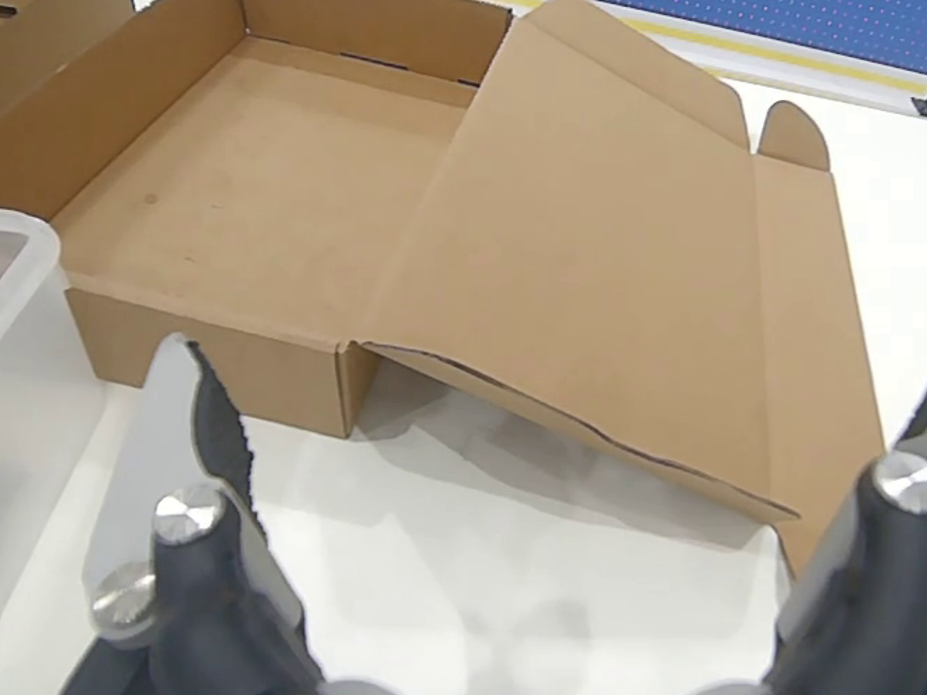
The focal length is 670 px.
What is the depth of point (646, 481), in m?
0.315
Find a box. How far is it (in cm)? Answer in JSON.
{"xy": [275, 167], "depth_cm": 41.6}
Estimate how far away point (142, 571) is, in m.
0.075
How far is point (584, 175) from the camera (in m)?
0.388
